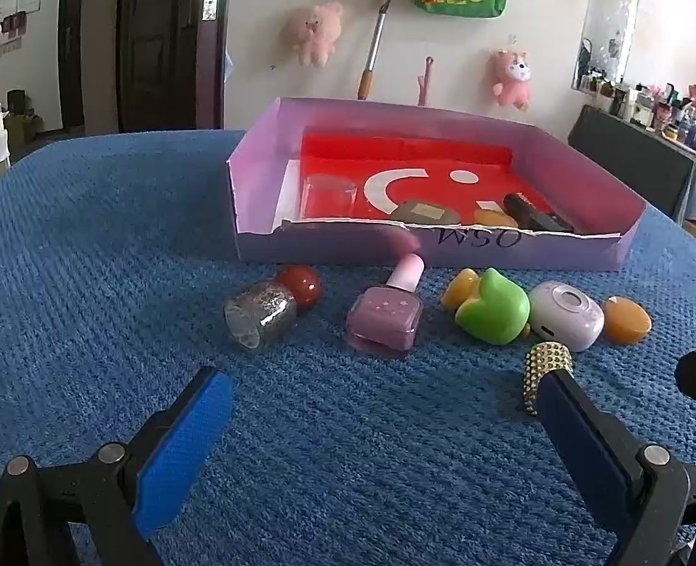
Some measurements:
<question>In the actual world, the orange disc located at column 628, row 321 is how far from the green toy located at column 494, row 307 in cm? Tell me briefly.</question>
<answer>Somewhere around 10.6cm.</answer>
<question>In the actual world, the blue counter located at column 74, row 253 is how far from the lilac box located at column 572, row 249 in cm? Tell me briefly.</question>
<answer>Somewhere around 37.6cm.</answer>
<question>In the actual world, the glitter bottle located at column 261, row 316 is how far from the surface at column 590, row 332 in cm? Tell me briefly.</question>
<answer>Somewhere around 17.9cm.</answer>
